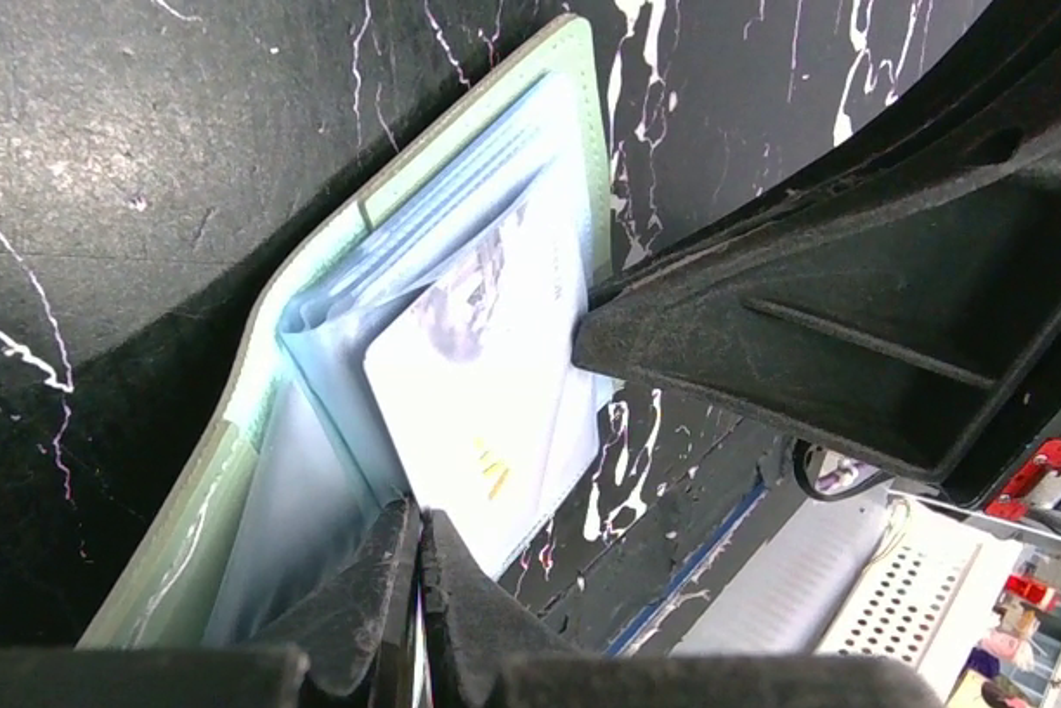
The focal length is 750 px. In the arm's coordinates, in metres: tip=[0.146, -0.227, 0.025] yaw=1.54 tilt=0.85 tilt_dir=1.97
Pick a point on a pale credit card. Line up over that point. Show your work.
Pale credit card: at (488, 391)
Going straight down, the gripper lands at: (376, 488)
Error right in the picture: about 0.017 m
Error up in the picture: about 0.022 m
Picture right, in the arm's axes = (cos(yaw), sin(yaw)) = (cos(1.54), sin(1.54)) = (0.031, 1.000)
Picture up, in the arm's axes = (-sin(yaw), cos(yaw)) = (-1.000, 0.031)
Move = error right * picture right + error up * picture up = 0.017 * (0.031, 1.000) + 0.022 * (-1.000, 0.031) = (-0.021, 0.018) m
New position = tip + move = (0.146, -0.227) + (-0.021, 0.018) = (0.125, -0.209) m
Distance to move = sqrt((-0.021)^2 + 0.018^2) = 0.028 m
Already lined up (within 0.02 m)? 0.028 >= 0.02, so no
